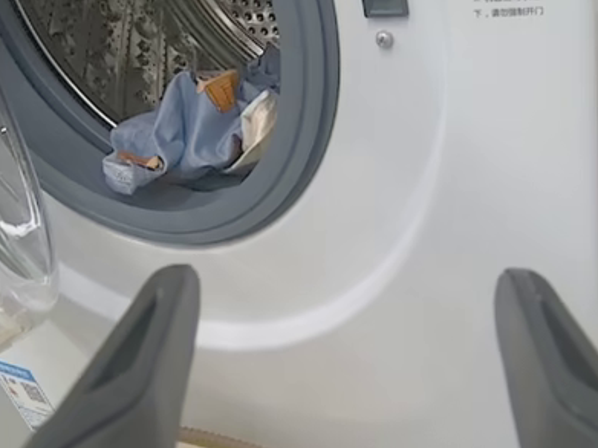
Check if point 554,136 is closer to camera than point 317,75. Format: JSON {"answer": true}
What's the camera depth reading for point 477,311? [centimeters] No need to be exact. Format: JSON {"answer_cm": 39}
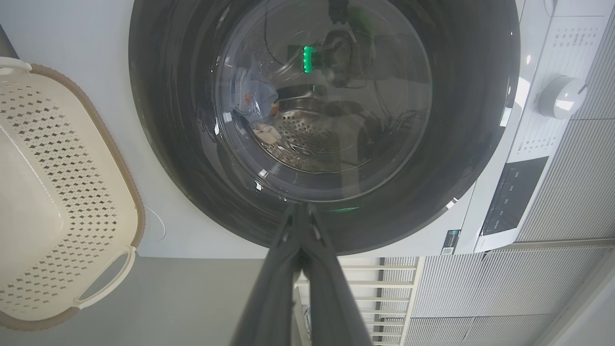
What's the camera depth reading for point 120,42? [centimeters] No need to be exact. Format: JSON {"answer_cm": 29}
